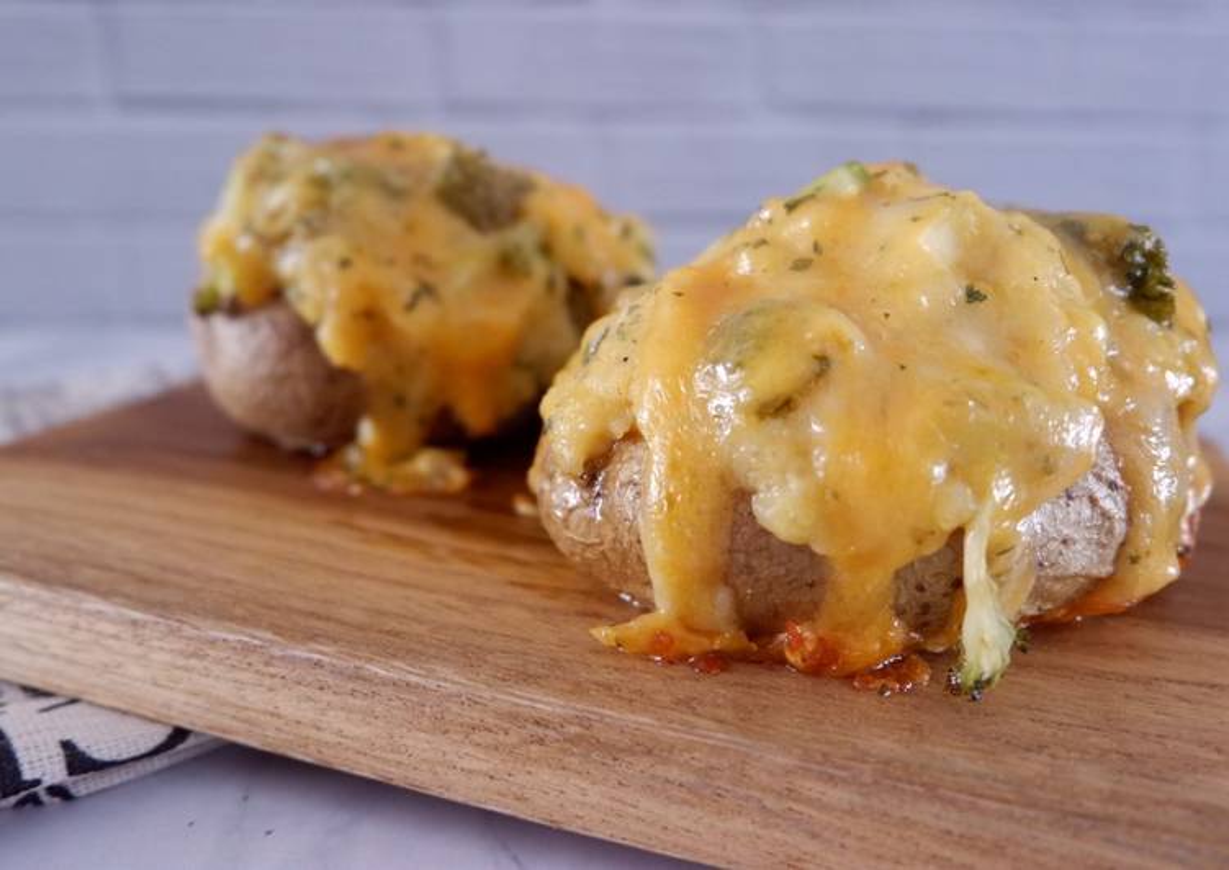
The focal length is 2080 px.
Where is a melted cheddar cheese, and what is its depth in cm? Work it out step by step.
Location: (892, 404)
Edges: (553, 443), (1211, 370)
Apparent size = sqrt((1211 - 553)^2 + (443 - 370)^2) = 662 px
Real size: about 8.7 cm
Depth = focal length * real size / apparent size = 2080 * 8.7 / 662 = 27.3 cm
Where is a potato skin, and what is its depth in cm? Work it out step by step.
Location: (807, 573)
Edges: (547, 529), (1111, 558)
Apparent size = sqrt((1111 - 547)^2 + (558 - 529)^2) = 565 px
Real size: about 7.7 cm
Depth = focal length * real size / apparent size = 2080 * 7.7 / 565 = 28.3 cm
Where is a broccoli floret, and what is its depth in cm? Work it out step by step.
Location: (981, 618)
Edges: (979, 514), (981, 697)
Apparent size = sqrt((981 - 979)^2 + (697 - 514)^2) = 183 px
Real size: about 2.3 cm
Depth = focal length * real size / apparent size = 2080 * 2.3 / 183 = 26.1 cm
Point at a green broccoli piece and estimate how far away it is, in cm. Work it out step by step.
Location: (1147, 275)
Edges: (1134, 224), (1162, 324)
Apparent size = sqrt((1162 - 1134)^2 + (324 - 224)^2) = 104 px
Real size: about 1.5 cm
Depth = focal length * real size / apparent size = 2080 * 1.5 / 104 = 30.0 cm
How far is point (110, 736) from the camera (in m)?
0.279
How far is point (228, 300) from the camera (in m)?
0.376
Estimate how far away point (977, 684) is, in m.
0.257
